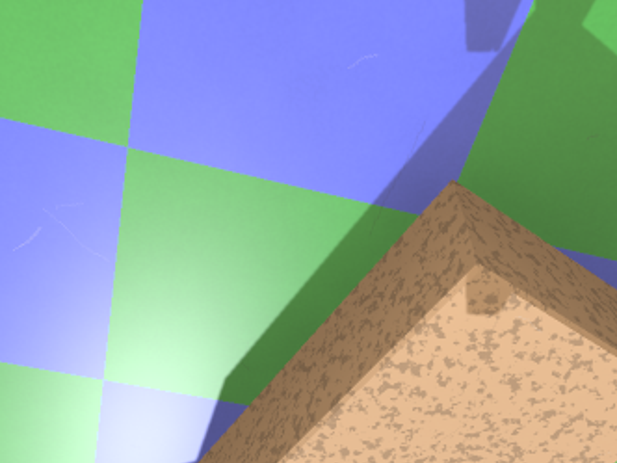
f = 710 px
- the point at <2, 194> distance from the box at <433, 408>: 0.089 m.
- the point at <270, 39> depth from viewpoint: 0.120 m.
- larger camera distance the point at <2, 194> or the point at <231, 378>: The point at <231, 378>.
- the box at <433, 408> depth: 0.125 m.
